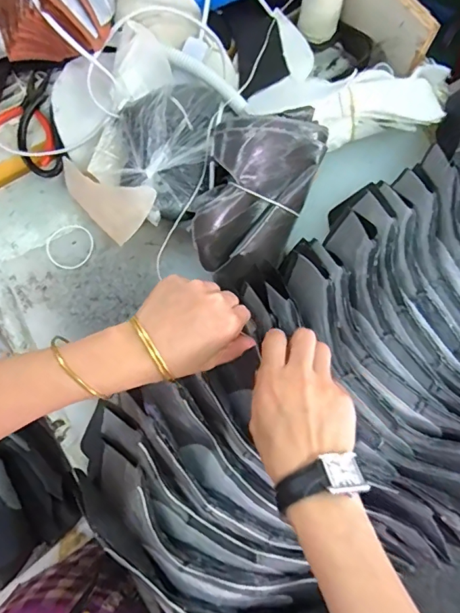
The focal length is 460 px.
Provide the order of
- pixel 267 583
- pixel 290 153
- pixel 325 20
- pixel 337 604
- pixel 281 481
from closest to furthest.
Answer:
1. pixel 337 604
2. pixel 281 481
3. pixel 267 583
4. pixel 290 153
5. pixel 325 20

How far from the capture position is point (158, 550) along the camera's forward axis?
14.72 inches

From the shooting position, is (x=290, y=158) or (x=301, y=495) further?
(x=290, y=158)

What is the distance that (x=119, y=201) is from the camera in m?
0.460

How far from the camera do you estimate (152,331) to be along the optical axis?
13.55 inches

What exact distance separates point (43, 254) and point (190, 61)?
25.8 centimetres

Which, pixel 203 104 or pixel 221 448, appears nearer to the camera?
pixel 221 448

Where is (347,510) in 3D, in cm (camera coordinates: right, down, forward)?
(7.5, 13.1, 29.4)

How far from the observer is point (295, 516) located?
0.298 m

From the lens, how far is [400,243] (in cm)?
42.7

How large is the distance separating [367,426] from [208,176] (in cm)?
28.6

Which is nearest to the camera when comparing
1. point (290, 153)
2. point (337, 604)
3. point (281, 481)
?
point (337, 604)

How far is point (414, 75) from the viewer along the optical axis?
478 mm

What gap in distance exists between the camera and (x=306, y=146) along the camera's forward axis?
0.435 m

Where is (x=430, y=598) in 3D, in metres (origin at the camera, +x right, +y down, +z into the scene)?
(0.187, 0.273, 0.427)

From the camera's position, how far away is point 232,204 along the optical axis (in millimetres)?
450

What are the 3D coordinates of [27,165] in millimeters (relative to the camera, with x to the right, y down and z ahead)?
(-232, -163, 526)

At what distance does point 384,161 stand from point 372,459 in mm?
318

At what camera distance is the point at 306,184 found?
0.455 metres

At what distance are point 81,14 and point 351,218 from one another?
308 mm

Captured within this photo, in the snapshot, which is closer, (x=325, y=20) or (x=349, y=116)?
(x=349, y=116)

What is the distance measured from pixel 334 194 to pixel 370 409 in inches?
9.23

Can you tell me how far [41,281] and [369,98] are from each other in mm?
394
